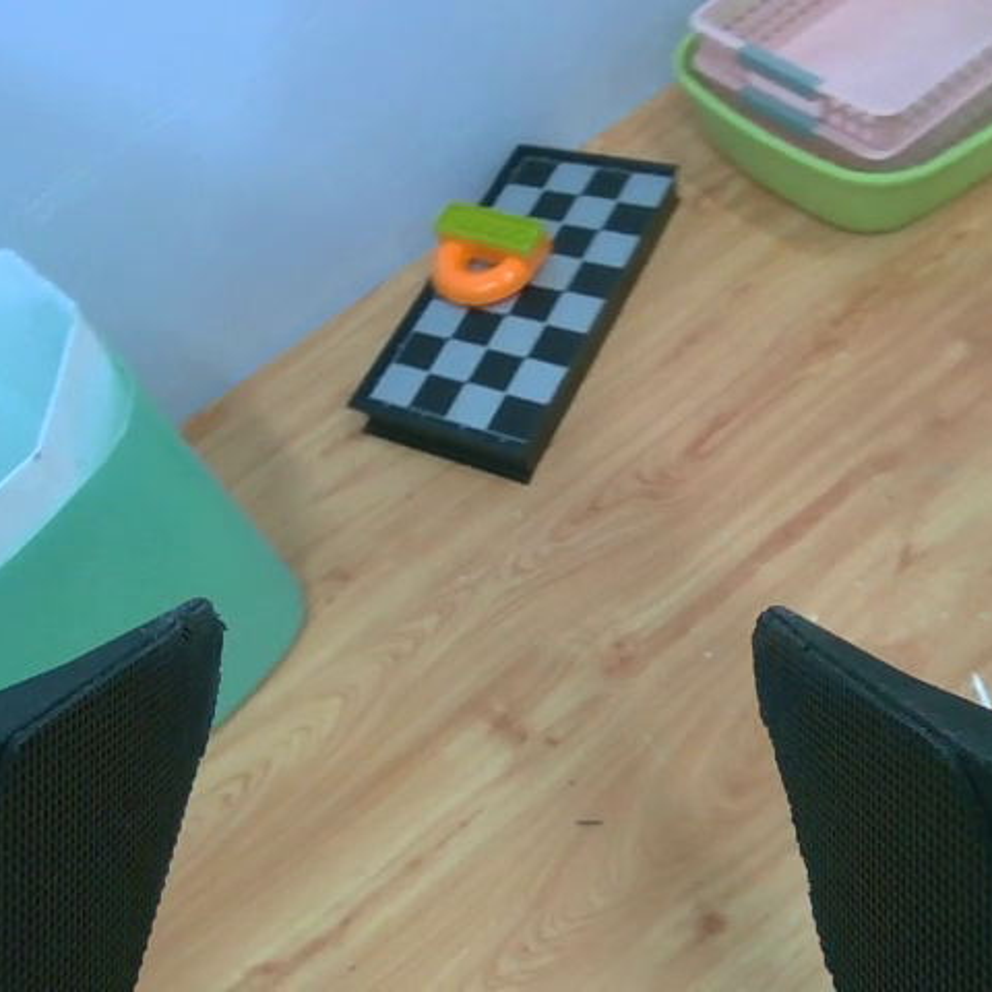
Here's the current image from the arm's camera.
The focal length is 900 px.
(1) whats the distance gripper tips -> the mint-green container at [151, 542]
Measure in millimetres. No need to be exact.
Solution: 385 millimetres.
